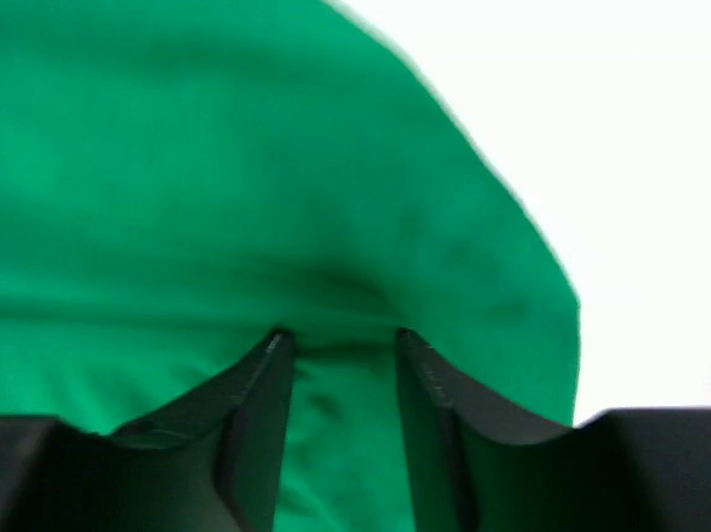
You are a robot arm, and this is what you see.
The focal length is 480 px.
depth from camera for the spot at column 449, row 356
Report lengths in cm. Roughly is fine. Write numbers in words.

Sixteen centimetres

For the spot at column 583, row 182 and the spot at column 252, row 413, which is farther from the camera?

The spot at column 583, row 182

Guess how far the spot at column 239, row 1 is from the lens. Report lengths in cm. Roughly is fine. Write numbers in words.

Twelve centimetres

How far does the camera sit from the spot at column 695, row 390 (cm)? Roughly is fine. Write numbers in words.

Twenty-two centimetres

